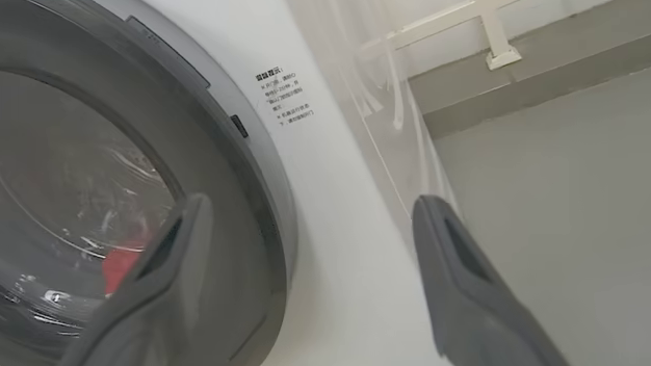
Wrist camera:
How far into the scene is the spot at pixel [64, 40], counting from the camera? Use millimetres. Roughly is fine. Number only. 332
How far into the scene is the spot at pixel [197, 145], counting from the camera? Use millimetres. Roughly is fine. Number only. 367
How far into the scene is the spot at pixel [235, 132], counting from the camera? Use millimetres. Roughly is fine. Number only. 375
